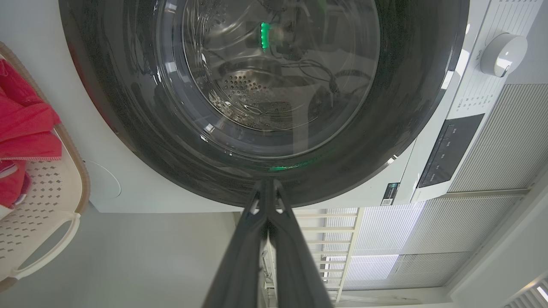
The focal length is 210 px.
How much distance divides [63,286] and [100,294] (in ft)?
0.39

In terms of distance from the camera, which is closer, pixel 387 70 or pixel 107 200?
pixel 387 70

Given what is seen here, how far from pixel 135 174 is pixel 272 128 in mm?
291

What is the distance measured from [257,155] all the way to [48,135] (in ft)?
1.05

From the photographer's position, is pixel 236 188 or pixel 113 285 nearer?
pixel 236 188

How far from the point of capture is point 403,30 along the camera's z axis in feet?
0.82

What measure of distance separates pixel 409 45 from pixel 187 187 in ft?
1.31

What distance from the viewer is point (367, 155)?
34.3cm

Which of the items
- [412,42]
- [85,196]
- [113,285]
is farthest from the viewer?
[113,285]

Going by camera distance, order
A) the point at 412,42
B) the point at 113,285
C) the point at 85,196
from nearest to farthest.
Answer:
the point at 412,42 → the point at 85,196 → the point at 113,285

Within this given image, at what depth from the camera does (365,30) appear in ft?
0.90

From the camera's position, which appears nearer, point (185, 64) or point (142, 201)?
point (185, 64)

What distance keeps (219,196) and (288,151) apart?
0.15m

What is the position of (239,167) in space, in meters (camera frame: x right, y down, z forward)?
(-0.067, 0.007, 0.398)

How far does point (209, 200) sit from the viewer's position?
0.42 meters

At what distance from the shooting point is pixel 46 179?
0.33m

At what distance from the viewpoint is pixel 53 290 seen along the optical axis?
40.5 cm

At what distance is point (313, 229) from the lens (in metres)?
1.85

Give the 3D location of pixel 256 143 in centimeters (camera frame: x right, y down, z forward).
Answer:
(-3.4, -3.8, 39.4)

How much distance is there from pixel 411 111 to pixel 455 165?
0.490 ft

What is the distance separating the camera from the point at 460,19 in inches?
8.59

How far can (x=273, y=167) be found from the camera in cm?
39.8

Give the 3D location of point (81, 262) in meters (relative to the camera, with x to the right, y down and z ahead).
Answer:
(-0.462, 0.234, 0.469)
